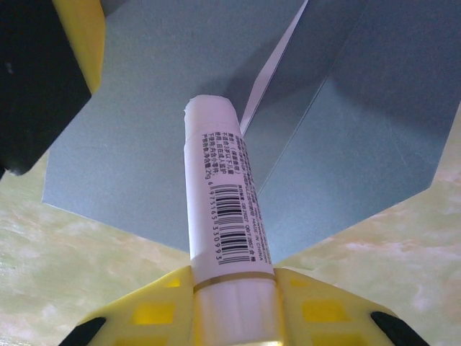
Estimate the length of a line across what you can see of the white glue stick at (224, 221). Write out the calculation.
True size ≈ 2.2 cm
Endpoints: (188, 224), (261, 218)
Apparent size = √((261 - 188)² + (224 - 218)²) = 73 px
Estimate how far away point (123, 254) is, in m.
0.18
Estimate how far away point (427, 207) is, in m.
0.15
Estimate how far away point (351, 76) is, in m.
0.12
